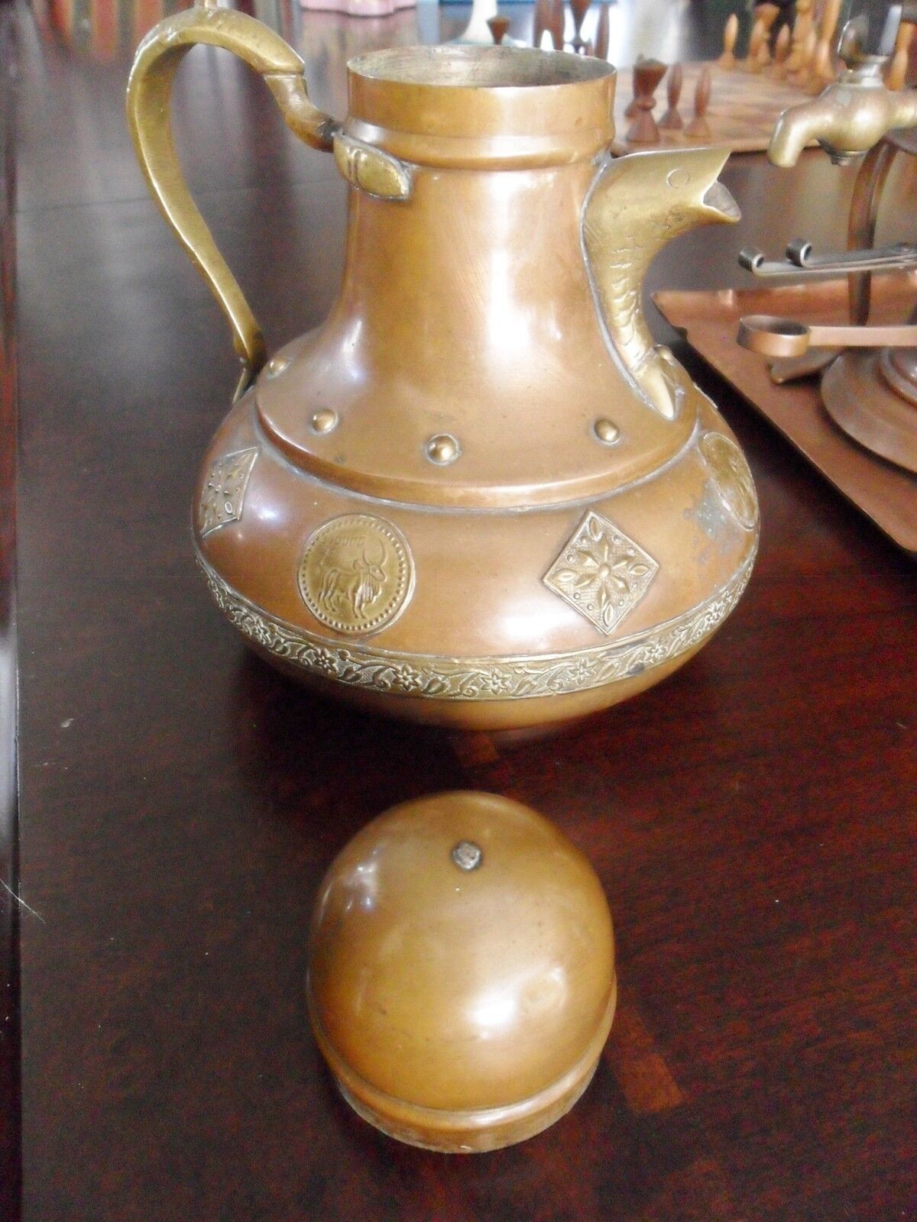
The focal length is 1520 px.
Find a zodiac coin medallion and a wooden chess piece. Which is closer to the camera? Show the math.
Zodiac coin medallion: at (356, 573), depth ≈ 54.5 cm
Wooden chess piece: at (646, 101), depth ≈ 133.3 cm
Depths: 54.5 < 133.3
Closer to the camera: zodiac coin medallion
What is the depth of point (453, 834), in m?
0.47
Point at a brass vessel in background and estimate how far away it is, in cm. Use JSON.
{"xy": [466, 399], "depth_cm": 55.6}
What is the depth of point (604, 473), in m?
0.55
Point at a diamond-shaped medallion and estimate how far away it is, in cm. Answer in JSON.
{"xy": [602, 572], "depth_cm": 54.7}
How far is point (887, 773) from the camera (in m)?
0.62
